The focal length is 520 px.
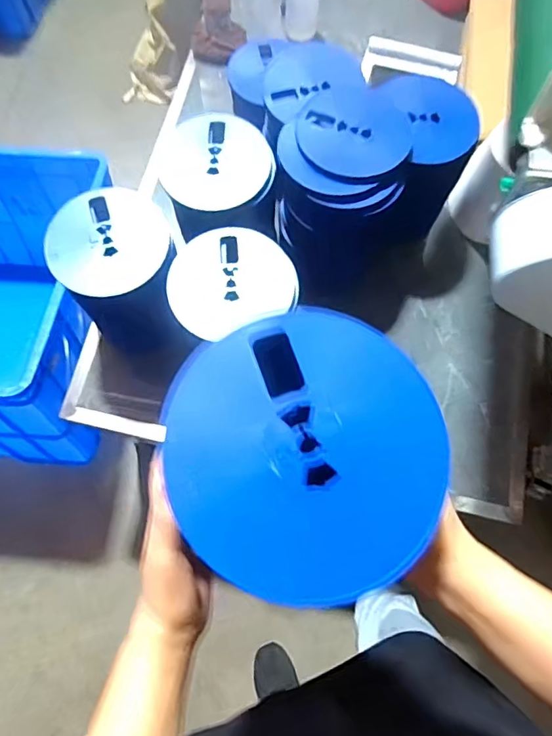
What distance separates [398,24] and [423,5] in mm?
75

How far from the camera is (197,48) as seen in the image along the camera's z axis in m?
1.124

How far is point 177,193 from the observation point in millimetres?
782

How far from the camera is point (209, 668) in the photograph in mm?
1154

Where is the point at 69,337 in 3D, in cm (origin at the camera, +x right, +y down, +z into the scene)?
(-40.6, -6.1, 101.2)

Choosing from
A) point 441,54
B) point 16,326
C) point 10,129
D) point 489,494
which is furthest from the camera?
point 10,129

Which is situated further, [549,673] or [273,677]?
[273,677]

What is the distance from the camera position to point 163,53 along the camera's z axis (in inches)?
60.23

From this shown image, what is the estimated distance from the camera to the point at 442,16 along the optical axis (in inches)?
46.22

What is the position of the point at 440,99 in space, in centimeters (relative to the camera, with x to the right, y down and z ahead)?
(26.4, -43.1, 82.7)

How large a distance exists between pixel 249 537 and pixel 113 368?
26.83 inches

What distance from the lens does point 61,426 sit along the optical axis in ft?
3.285

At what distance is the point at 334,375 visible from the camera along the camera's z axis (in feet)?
1.087

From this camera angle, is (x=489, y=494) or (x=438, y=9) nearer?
(x=489, y=494)

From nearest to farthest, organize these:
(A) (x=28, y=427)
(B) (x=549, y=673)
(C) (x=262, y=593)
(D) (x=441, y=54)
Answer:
1. (C) (x=262, y=593)
2. (B) (x=549, y=673)
3. (A) (x=28, y=427)
4. (D) (x=441, y=54)

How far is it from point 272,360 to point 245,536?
0.107 metres

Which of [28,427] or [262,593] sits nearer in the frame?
[262,593]

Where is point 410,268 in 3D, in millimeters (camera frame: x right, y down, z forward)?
(247, -184, 956)

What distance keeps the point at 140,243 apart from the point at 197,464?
519 mm

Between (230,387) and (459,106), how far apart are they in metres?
0.734

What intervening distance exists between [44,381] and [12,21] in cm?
144.6

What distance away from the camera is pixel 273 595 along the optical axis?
11.96 inches

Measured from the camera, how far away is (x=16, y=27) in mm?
1681
